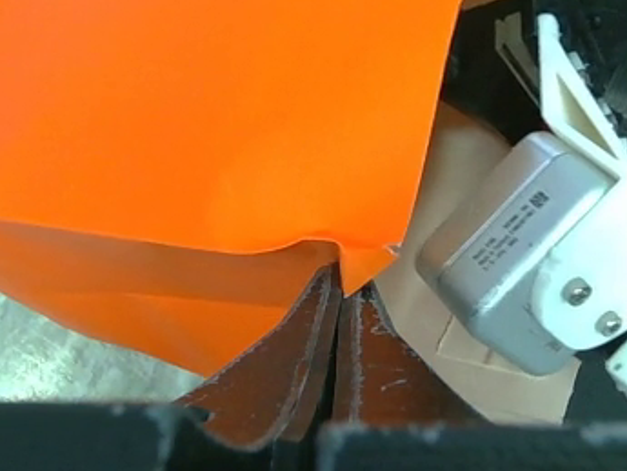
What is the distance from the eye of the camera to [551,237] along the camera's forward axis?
13.8 centimetres

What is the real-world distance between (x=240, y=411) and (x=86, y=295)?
0.133m

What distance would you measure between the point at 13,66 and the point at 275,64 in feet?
0.313

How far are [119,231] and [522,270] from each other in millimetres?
89

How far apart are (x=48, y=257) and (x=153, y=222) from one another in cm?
4.5

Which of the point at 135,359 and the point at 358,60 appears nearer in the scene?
the point at 358,60

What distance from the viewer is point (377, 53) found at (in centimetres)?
15.0

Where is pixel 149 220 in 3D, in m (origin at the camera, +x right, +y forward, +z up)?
(-0.036, 0.162, 0.003)

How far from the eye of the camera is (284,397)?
8.4 centimetres

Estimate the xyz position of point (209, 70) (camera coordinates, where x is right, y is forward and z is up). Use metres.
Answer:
(-0.025, 0.173, 0.040)

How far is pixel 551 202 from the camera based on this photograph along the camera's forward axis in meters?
0.139

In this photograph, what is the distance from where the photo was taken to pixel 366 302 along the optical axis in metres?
0.123

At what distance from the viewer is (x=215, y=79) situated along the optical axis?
0.562 feet

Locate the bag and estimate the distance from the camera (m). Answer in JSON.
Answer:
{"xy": [233, 37], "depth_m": 0.174}

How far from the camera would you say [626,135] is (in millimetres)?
183

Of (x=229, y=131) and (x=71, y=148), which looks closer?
(x=229, y=131)

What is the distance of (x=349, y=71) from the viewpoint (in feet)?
0.499

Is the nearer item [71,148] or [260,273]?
[260,273]
